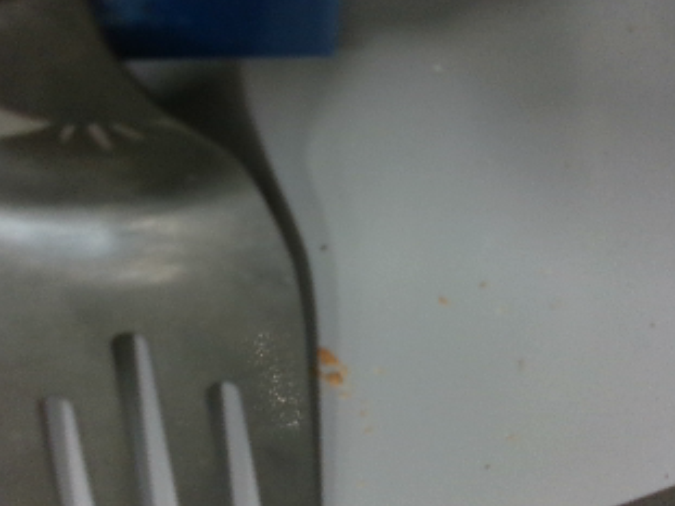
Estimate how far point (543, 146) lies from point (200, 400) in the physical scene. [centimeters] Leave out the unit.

5.2

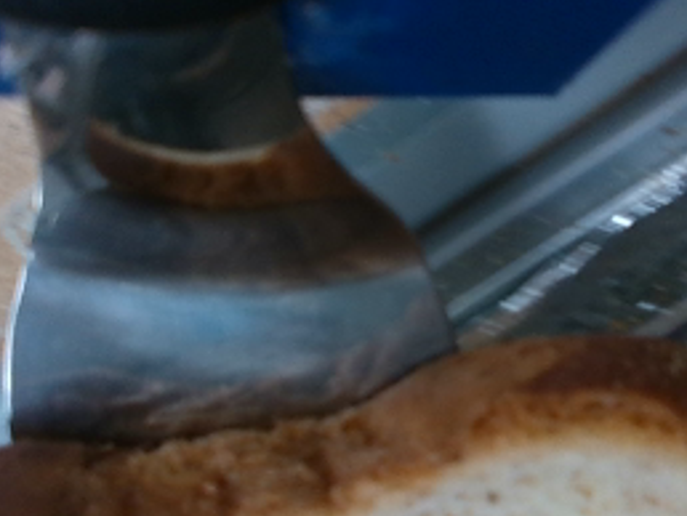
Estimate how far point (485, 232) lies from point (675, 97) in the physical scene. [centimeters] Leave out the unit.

3.6

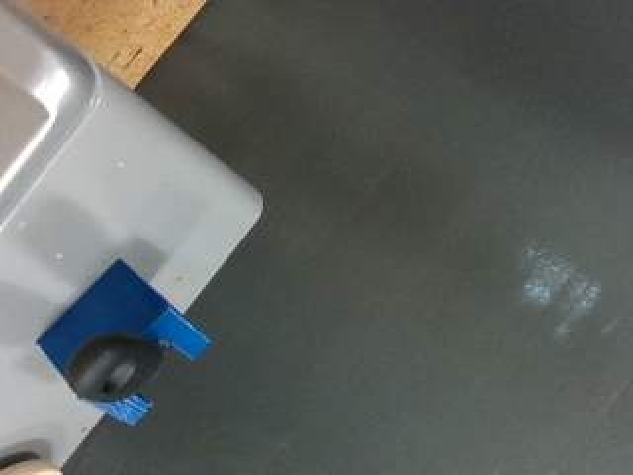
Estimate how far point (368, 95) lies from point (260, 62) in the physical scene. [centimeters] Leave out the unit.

11.3

